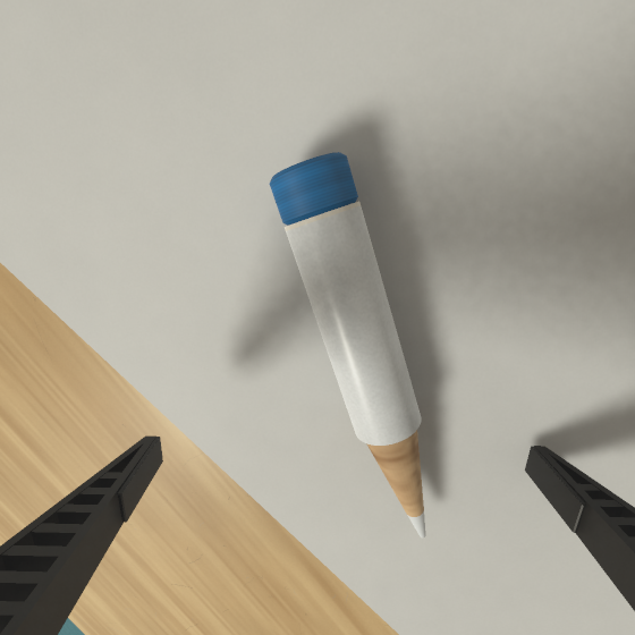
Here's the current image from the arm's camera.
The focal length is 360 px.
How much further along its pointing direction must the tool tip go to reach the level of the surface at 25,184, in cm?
3.5 cm
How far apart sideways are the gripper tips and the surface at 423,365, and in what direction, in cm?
2.2 cm right
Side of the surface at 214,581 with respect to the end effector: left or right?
left
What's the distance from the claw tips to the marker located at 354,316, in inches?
1.7 in
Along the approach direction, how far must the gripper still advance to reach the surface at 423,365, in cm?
0.9 cm
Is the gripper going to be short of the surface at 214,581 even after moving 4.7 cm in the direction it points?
no
